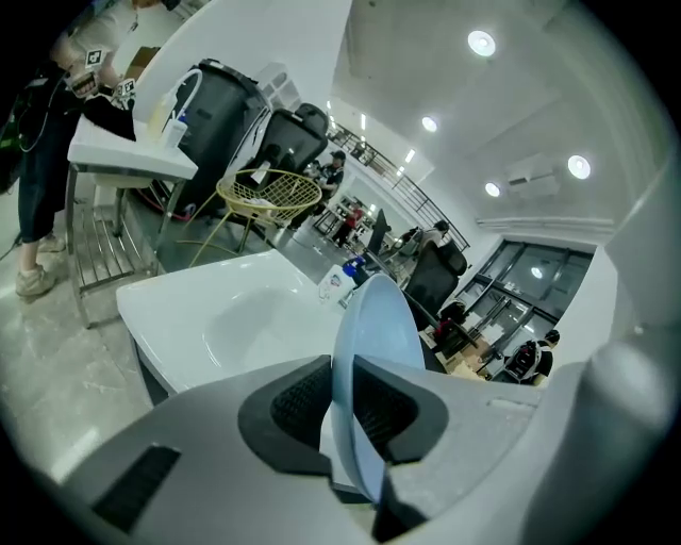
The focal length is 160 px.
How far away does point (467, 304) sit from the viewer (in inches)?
157.23

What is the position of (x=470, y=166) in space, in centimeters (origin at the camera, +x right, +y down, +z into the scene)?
(446.4, -367.6, 390.4)

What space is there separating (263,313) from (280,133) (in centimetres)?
121.2

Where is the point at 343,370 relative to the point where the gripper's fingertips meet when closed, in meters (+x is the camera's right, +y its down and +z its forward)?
(-0.005, 0.007, -0.017)

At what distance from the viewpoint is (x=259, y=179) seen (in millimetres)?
936

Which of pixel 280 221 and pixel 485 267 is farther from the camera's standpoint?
pixel 485 267

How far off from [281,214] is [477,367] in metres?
3.794

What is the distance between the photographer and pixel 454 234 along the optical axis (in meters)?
5.084

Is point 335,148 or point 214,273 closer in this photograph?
point 214,273

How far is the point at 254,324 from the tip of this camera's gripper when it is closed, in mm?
284

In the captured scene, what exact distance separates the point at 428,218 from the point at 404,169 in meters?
1.962

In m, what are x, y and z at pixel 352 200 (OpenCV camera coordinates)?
(0.498, -2.620, 5.337)

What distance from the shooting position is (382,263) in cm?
116.9

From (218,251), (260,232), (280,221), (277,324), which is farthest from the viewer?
(260,232)

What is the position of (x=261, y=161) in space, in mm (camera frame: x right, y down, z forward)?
(-548, -811, 940)

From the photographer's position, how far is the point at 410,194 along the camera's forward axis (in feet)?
16.926

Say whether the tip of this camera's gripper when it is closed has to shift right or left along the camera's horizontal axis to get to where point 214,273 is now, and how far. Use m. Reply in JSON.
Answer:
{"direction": "left", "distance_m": 0.228}

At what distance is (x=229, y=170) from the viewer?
39.84 inches

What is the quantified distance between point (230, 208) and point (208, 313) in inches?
23.32

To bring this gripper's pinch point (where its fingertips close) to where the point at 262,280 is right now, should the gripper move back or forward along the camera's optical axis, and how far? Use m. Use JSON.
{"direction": "forward", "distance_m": 0.226}

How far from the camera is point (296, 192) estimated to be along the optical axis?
0.937 m

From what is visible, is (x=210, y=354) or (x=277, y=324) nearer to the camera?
(x=210, y=354)

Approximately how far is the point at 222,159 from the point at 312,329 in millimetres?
1324

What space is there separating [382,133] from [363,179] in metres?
2.019

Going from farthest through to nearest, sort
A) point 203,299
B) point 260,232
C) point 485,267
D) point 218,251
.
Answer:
1. point 485,267
2. point 260,232
3. point 218,251
4. point 203,299

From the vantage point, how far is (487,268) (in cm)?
420.3

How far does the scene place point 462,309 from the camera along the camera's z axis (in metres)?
3.803
